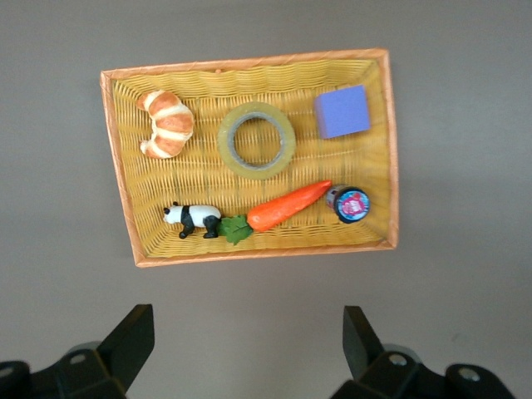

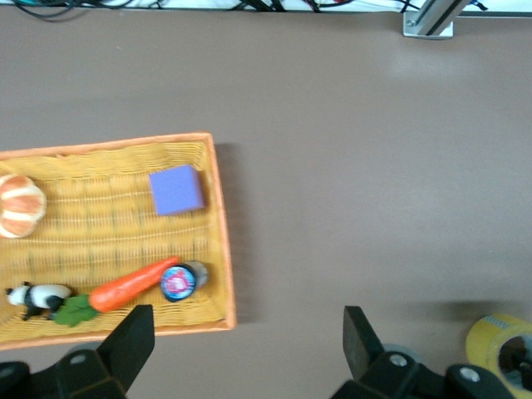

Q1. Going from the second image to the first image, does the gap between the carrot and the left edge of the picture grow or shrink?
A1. grow

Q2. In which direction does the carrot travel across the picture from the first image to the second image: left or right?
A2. left

